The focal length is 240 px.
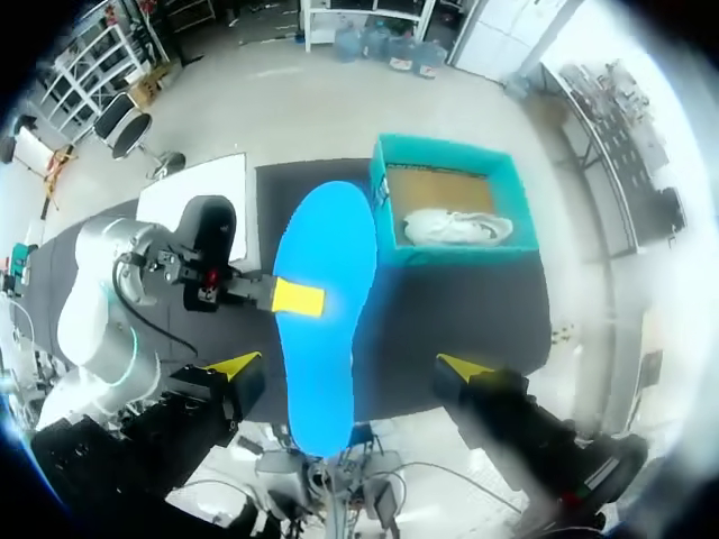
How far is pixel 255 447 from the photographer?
1096 mm

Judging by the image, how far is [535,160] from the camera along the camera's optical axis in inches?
65.49

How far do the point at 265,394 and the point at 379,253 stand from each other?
17.99 inches

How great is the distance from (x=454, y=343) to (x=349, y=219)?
504 mm

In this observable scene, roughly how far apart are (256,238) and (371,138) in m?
1.369

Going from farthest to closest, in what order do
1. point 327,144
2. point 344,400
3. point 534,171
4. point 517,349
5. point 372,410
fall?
point 534,171 > point 327,144 > point 517,349 > point 372,410 > point 344,400

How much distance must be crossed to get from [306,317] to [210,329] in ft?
1.605

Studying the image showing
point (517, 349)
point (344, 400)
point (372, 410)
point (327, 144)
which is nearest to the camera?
point (344, 400)

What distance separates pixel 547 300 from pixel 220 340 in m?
1.016

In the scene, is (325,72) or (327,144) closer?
(327,144)

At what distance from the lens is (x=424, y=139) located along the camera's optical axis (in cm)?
49.4

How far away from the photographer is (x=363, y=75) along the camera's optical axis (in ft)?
5.435

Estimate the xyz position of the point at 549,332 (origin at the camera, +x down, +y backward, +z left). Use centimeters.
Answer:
(20.8, -58.7, -68.3)

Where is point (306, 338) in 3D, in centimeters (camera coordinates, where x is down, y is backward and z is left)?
(5.5, -19.0, 3.8)

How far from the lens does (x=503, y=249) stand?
464 millimetres

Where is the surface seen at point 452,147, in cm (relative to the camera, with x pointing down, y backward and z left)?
(-32.3, -51.2, -25.8)

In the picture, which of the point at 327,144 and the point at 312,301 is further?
the point at 327,144

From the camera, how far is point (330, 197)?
21.5cm

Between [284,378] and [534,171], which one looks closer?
[284,378]

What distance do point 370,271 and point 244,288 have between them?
0.355 ft

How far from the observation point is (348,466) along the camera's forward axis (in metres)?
0.987

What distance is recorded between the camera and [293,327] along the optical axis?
0.191 m

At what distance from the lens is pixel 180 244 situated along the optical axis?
16.9 cm
